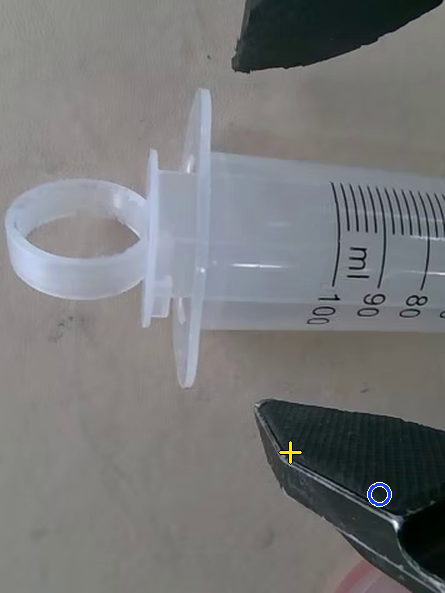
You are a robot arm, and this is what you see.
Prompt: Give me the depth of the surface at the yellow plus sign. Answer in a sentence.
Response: As far as I can tell, the surface at the yellow plus sign is 81 mm from the camera.

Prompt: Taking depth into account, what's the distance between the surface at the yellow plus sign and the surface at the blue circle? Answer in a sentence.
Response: The 3D distance between the surface at the yellow plus sign and the surface at the blue circle comes to 18 mm.

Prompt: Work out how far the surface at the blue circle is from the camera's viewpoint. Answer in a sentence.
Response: Relative to the camera, the surface at the blue circle sits at a depth of 65 mm.

